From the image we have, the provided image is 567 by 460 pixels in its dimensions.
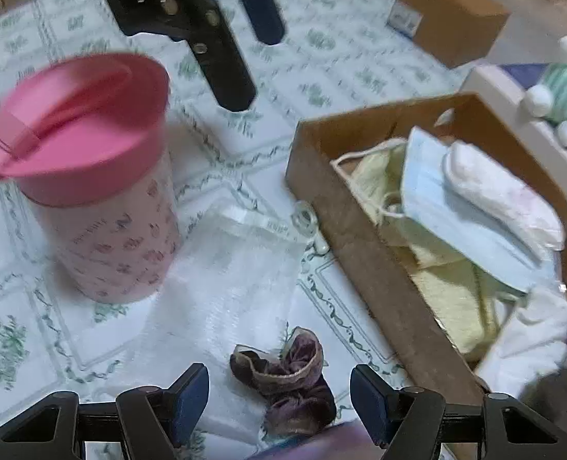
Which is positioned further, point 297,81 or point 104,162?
point 297,81

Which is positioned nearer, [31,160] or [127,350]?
[31,160]

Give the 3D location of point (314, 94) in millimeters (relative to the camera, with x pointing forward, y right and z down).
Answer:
(382, 31, -141)

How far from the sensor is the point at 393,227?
253 mm

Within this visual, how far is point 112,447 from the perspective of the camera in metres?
0.177

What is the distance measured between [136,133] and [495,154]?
0.339m

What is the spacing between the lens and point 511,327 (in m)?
0.220

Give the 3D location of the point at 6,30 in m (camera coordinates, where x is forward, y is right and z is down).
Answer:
(0.391, -0.384, -0.301)

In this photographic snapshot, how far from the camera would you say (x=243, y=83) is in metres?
0.160

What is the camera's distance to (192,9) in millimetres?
126

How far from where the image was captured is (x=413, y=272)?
0.842 ft

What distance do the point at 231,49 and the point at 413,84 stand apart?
363 millimetres

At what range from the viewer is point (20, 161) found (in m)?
0.124

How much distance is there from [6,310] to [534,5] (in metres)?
1.778

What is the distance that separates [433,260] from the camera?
24.5cm

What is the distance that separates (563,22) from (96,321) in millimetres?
1907

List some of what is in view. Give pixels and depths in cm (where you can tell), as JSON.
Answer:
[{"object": "pink lidded cup", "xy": [94, 191], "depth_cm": 14.9}, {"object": "brown cardboard box", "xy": [363, 253], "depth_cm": 24.1}, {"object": "purple scrunchie", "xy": [285, 382], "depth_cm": 18.0}, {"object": "clear plastic bag", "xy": [229, 268]}]

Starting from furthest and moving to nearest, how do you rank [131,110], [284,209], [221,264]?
[284,209]
[221,264]
[131,110]
